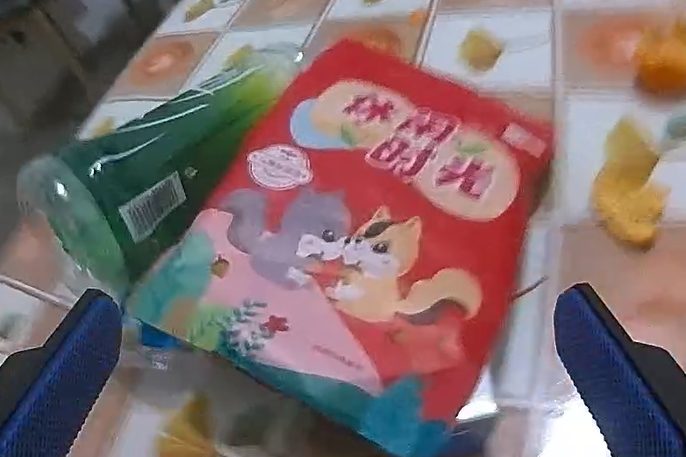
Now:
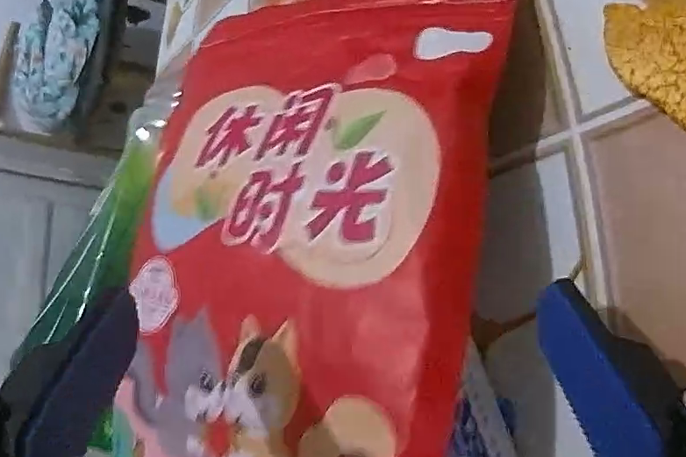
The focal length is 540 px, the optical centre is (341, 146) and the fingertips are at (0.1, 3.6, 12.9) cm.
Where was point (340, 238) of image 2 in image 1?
[457, 192]
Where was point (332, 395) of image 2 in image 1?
[441, 265]
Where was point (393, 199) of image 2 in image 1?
[492, 189]
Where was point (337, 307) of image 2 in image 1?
[450, 224]
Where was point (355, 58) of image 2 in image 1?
[470, 115]
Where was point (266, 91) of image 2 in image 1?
[402, 99]
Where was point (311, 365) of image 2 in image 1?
[428, 246]
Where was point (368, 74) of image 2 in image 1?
[479, 127]
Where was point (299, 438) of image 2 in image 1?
[411, 284]
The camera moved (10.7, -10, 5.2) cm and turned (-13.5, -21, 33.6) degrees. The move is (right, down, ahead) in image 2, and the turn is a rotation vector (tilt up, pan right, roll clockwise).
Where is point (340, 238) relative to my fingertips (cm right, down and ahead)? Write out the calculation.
Same point in image 1: (457, 192)
Lens distortion: small
Corrected for the turn = (457, 192) rotated by (13.5, 21, -33.6) degrees = (655, -84)
Shift in y = -84 − 238 = -322 px
Pixels from centre = -84 − 146 = -230 px
Depth = (focal length × move down − pixels from centre × move ahead) / shift = (540 × (-10) − (-230) × 5.2) / (-322) = (-5400 − (-1196)) / (-322) = -4204 / (-322) = 13.1 cm
Right of the camera = (x − centre x) × depth / focal length = (340 − 341) × 13.1 / 540 = 0.0 cm
Down from the camera = (y − centre y) × depth / focal length = (238 − 146) × 13.1 / 540 = 2.2 cm
From the fingertips = (right, down, depth) − fingertips = (0.0, 2.2, 13.1) − (0.1, 3.6, 12.9) = (-0.1, -1.4, 0.2) cm
Between the fingers? maybe
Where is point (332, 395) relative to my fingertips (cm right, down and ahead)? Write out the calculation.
Same point in image 1: (441, 265)
Lens distortion: significant, but it mostly cancels in the depth
Corrected for the turn = (441, 265) rotated by (13.5, 21, -33.6) degrees = (679, 1)
Shift in y = 1 − 395 = -394 px
Pixels from centre = 1 − 146 = -145 px
Depth = (focal length × move down − pixels from centre × move ahead) / shift = (540 × (-10) − (-145) × 5.2) / (-394) = (-5400 − (-754)) / (-394) = -4646 / (-394) = 11.8 cm
Right of the camera ≈ -0.2 cm
Down from the camera ≈ 5.9 cm
From the fingertips = (right, down, depth) − fingertips = (-0.2, 5.9, 11.8) − (0.1, 3.6, 12.9) = (-0.3, 2.3, -1.1) cm
Between the fingers? no
